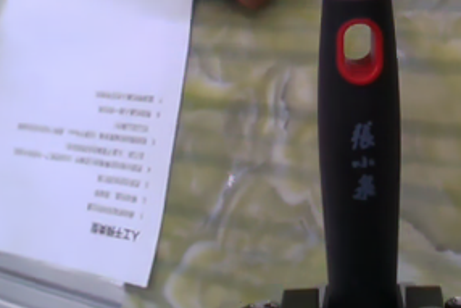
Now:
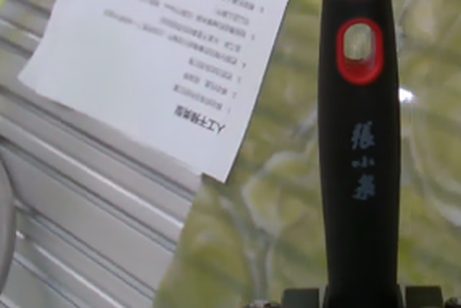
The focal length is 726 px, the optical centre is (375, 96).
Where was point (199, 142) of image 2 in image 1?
[117, 253]
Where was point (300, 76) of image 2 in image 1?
[203, 168]
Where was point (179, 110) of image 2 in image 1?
[95, 227]
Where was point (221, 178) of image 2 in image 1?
[143, 283]
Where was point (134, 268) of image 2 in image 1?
out of view
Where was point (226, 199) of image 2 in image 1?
[150, 303]
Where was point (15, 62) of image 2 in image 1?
out of view
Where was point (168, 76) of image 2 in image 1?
[80, 197]
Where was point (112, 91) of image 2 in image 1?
[30, 224]
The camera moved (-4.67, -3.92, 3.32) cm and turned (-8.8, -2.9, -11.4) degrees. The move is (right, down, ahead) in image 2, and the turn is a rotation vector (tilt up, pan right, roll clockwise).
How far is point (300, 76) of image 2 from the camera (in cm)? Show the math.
Same point in image 1: (203, 168)
Lens distortion: small
With the camera's turn undone = (203, 168) rotated by (8.8, 2.9, 11.4) degrees = (242, 25)
Parallax in x = 242 - 300 = -58 px
Pixels from centre = 242 - 375 = -133 px
Depth = (focal length × move right - pixels from centre × move ahead) / parallax = (726 × (-4.67) - (-133) × 3.32) / (-58) = (-3390.42 - (-441.56)) / (-58) = -2948.86 / (-58) = 50.8 cm
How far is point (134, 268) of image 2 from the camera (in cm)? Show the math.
Same point in image 1: out of view, so can't triangulate
Depth ≈ 55.2 cm
